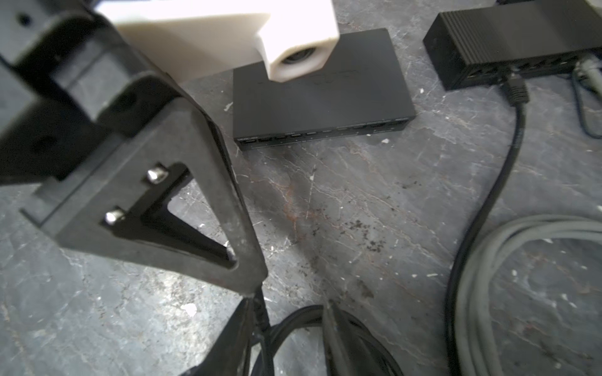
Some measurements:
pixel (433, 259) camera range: 16.4 centimetres
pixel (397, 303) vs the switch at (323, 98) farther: The switch at (323, 98)
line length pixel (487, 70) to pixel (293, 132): 18.6 centimetres
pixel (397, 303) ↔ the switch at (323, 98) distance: 16.9 centimetres
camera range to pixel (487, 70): 19.2 centimetres
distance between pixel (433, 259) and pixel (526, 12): 24.2 centimetres
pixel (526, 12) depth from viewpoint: 20.2 centimetres
